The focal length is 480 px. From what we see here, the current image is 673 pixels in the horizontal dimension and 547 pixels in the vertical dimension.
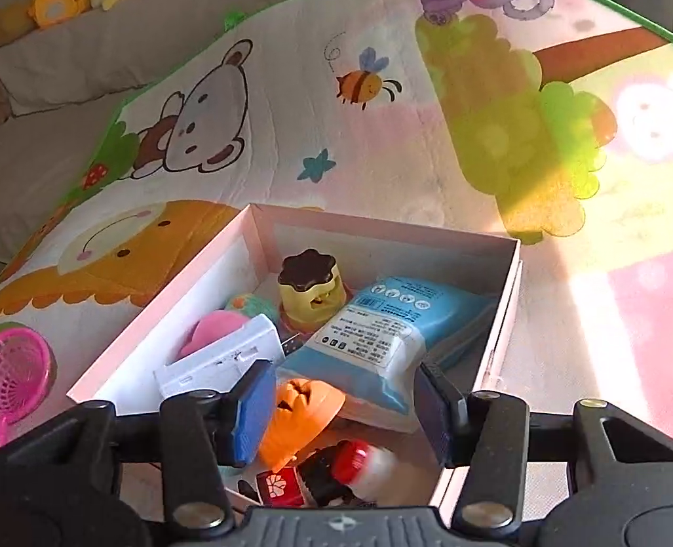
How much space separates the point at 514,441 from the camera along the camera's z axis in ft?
0.25

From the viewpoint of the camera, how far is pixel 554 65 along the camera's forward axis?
0.39 metres

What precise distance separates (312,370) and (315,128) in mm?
351

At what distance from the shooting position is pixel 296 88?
0.56 meters

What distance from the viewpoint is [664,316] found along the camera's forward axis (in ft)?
0.88

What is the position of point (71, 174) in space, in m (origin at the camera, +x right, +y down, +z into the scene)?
(-0.534, -0.194, 0.865)

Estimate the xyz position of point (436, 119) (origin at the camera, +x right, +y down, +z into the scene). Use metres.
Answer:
(0.096, -0.149, 0.449)

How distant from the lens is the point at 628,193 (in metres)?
0.33

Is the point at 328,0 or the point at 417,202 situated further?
the point at 328,0

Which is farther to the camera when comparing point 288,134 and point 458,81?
point 288,134

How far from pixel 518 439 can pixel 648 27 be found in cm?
46.3

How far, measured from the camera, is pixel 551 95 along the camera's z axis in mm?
386

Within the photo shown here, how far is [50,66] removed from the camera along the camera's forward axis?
131.6 centimetres

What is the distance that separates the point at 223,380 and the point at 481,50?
1.250ft

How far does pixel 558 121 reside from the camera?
0.38 metres

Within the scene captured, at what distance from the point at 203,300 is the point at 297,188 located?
227 millimetres

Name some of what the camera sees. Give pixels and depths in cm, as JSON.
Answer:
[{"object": "grey sofa", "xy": [75, 75], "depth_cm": 131.4}, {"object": "blue packet", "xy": [389, 331], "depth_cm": 26.2}, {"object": "red-and-white toy", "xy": [356, 462], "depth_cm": 21.0}, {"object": "pudding toy", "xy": [310, 288], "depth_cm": 31.4}]

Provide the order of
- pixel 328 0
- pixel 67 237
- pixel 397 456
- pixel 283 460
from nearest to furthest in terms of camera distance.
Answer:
pixel 283 460 → pixel 397 456 → pixel 67 237 → pixel 328 0
